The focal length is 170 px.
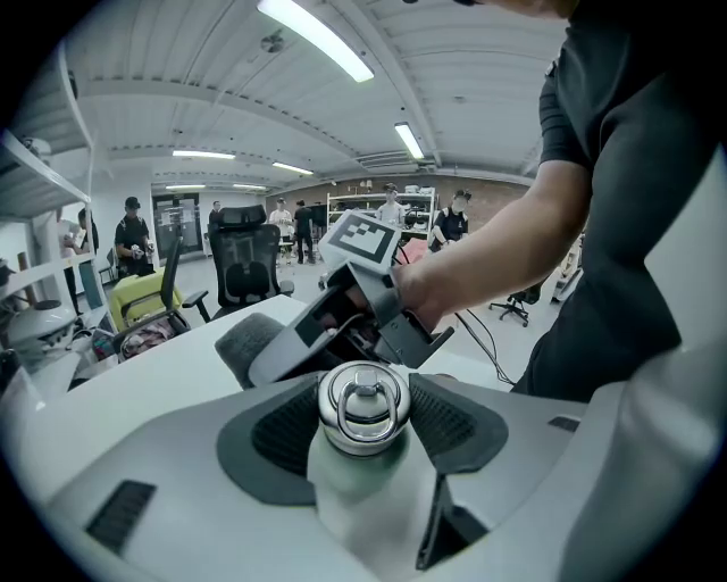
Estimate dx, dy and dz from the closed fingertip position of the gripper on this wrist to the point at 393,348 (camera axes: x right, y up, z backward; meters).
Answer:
(0.017, 0.006, -0.030)

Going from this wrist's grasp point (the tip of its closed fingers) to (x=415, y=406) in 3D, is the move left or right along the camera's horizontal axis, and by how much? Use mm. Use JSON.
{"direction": "right", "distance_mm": 25}

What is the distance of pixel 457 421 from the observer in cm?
6.3

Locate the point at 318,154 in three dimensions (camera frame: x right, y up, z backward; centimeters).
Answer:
(-111.0, 343.3, -351.6)

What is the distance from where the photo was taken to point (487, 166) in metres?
3.026

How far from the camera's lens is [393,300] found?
0.445 ft

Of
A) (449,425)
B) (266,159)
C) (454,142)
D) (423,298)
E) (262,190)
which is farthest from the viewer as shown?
(262,190)

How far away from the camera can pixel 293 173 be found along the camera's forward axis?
4.564 meters

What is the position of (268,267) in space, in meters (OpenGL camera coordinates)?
(-0.689, 0.178, -1.151)

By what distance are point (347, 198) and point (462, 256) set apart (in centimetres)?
488.6

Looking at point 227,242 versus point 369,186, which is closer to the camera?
point 227,242

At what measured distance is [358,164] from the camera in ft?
12.161

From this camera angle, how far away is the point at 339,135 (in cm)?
274.1

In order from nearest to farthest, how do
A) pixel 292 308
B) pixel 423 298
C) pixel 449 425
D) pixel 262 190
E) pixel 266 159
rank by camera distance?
pixel 449 425
pixel 423 298
pixel 292 308
pixel 266 159
pixel 262 190

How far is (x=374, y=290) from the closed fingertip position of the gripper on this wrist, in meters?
0.059

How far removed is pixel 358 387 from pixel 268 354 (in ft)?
0.246

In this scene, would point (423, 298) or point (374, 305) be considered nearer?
point (374, 305)

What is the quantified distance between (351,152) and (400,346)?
4.646 metres

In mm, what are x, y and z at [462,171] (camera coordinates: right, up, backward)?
(2251, 2745, -3092)

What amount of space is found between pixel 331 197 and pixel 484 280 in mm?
5192

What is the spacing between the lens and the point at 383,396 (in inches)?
3.41

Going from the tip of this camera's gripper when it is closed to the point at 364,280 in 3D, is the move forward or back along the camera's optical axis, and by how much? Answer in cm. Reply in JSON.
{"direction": "forward", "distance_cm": 2.7}

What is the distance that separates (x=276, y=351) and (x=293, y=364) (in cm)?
1.6

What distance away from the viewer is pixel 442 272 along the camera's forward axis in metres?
0.167

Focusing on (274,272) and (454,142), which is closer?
(274,272)

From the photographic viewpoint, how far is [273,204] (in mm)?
5315

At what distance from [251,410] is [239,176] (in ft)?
22.633
